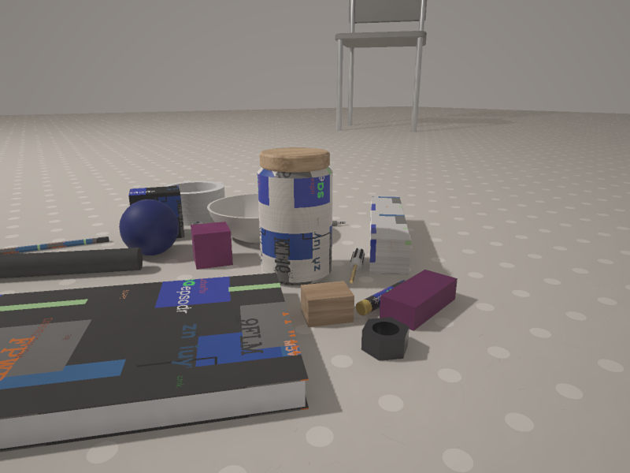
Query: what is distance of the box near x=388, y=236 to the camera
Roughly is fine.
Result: ~466 millimetres
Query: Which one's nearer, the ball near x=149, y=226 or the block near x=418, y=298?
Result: the block
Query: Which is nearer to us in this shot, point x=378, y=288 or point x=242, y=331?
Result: point x=242, y=331
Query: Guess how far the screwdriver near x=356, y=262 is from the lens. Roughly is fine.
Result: ~475 millimetres
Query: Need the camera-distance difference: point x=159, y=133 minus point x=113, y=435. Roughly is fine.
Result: ~1868 millimetres
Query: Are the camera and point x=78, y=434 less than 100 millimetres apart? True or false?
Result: false
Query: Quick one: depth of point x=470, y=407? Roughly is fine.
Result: ~272 millimetres
